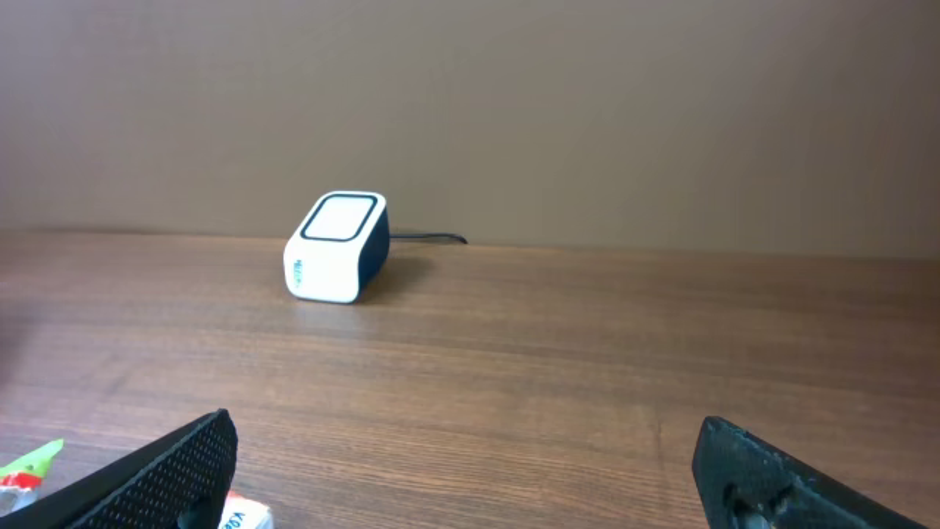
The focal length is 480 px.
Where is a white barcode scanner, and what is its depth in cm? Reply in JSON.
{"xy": [338, 244], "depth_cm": 50.1}
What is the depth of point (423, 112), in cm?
57.5
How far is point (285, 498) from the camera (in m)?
0.296
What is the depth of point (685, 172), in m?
0.552
